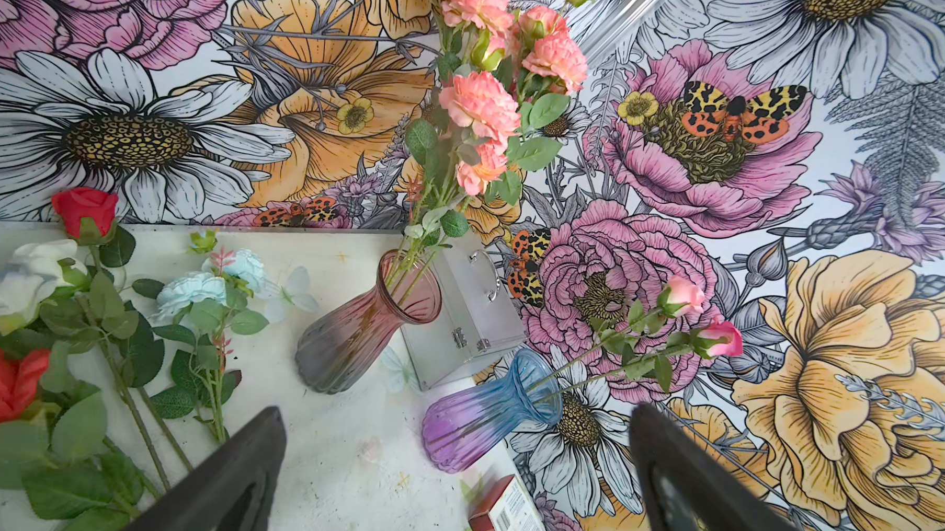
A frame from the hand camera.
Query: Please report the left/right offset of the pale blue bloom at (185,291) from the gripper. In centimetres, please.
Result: 31.9 cm left
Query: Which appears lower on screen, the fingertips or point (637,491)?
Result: point (637,491)
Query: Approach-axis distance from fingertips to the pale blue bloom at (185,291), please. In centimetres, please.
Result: approximately 27.0 cm
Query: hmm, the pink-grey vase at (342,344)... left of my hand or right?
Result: left
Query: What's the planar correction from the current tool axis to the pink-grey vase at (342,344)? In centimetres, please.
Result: 15.7 cm left, then 24.8 cm down
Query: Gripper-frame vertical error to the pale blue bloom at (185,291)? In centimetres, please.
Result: 15.7 cm down
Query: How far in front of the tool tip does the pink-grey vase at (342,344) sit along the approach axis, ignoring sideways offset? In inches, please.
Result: approximately 11.3 in
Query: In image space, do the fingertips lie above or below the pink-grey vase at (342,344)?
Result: below
